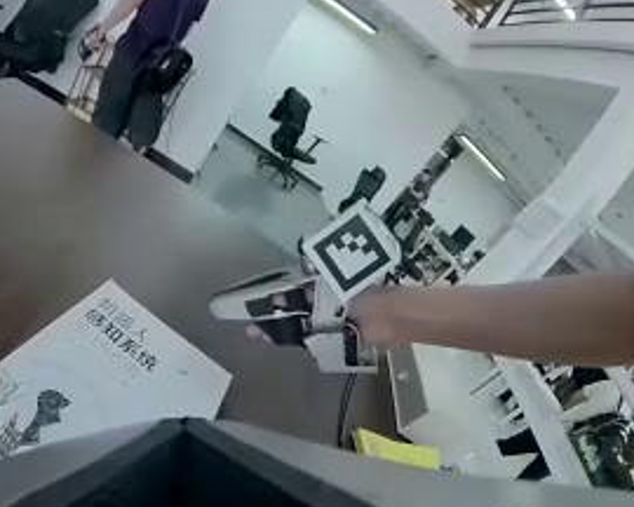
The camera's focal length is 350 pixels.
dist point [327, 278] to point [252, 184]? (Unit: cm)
383.7 centimetres.
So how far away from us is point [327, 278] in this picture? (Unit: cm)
33.3 centimetres.
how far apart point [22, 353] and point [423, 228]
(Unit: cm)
615.6 centimetres.
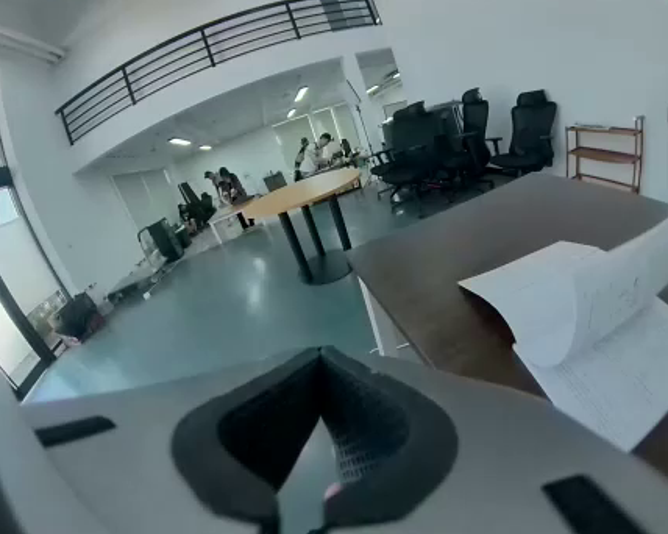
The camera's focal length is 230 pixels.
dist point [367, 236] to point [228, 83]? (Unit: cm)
341.5 centimetres.
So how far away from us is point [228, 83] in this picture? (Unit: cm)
298.1 centimetres.
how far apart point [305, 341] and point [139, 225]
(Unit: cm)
535.7 centimetres.
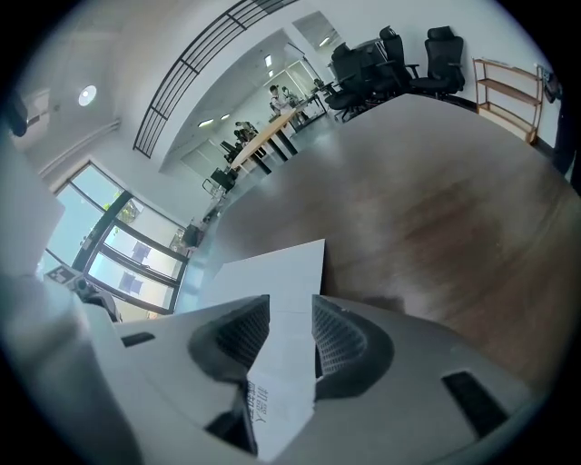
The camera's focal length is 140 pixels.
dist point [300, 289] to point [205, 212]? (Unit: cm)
540.0 centimetres.
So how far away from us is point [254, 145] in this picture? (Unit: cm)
123.8 centimetres.
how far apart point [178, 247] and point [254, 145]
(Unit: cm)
397.0 centimetres.
